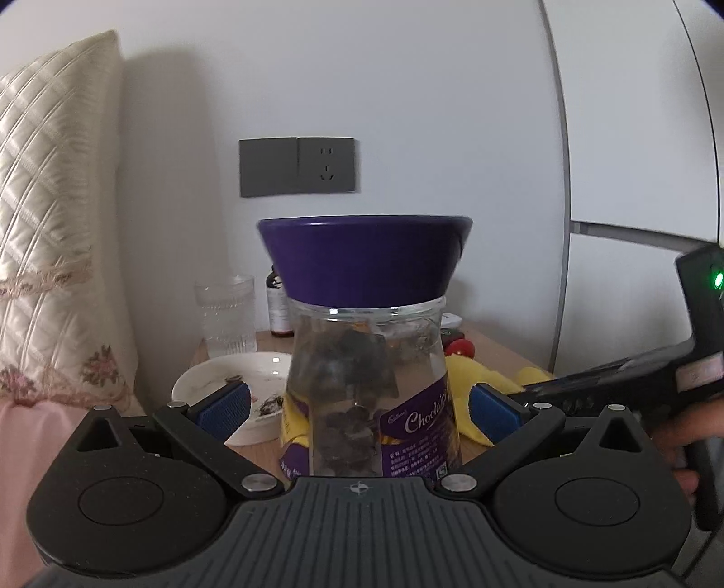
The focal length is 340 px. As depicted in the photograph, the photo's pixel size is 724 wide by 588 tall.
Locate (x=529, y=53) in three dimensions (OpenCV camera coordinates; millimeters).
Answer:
(340, -514, 491)

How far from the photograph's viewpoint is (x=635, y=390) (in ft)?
0.404

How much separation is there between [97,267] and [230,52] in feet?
1.216

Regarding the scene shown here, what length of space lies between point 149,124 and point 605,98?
2.549ft

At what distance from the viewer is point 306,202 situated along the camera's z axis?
1.577 feet

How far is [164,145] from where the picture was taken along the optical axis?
1.314ft

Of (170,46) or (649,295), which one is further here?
(649,295)

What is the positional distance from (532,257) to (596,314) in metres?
0.171

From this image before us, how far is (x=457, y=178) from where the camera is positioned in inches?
20.72

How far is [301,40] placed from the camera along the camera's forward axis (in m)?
0.411

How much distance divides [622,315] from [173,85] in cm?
83.9

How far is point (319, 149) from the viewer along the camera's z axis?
0.465 metres

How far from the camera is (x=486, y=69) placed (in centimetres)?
48.5

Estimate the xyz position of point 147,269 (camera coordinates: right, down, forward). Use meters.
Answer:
(-0.324, -0.053, 0.434)

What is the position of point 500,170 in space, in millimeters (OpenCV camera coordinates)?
(244, -239, 536)

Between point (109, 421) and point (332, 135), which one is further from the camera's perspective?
point (332, 135)

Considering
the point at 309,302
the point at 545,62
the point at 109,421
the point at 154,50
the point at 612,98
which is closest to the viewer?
the point at 109,421

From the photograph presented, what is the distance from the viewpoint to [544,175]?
554 mm

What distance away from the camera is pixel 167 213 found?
1.400ft

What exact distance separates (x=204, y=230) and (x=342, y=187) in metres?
0.215

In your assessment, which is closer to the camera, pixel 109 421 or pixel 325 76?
pixel 109 421

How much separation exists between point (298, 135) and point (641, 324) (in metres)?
0.639

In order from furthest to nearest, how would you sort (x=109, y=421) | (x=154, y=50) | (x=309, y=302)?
(x=154, y=50)
(x=309, y=302)
(x=109, y=421)
